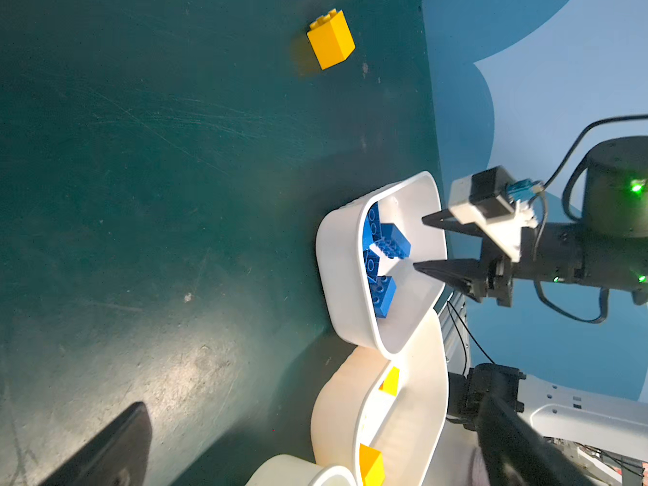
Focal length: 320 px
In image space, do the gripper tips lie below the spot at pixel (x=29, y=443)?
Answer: no
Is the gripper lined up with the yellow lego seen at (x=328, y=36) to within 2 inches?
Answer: no
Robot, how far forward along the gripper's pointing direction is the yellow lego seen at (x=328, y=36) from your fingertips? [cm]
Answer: about 32 centimeters
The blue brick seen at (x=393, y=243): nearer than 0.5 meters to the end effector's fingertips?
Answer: yes
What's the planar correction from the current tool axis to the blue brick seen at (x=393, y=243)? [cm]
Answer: right: 11 centimeters, down: 13 centimeters
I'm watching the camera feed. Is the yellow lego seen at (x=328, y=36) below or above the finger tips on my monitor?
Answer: above
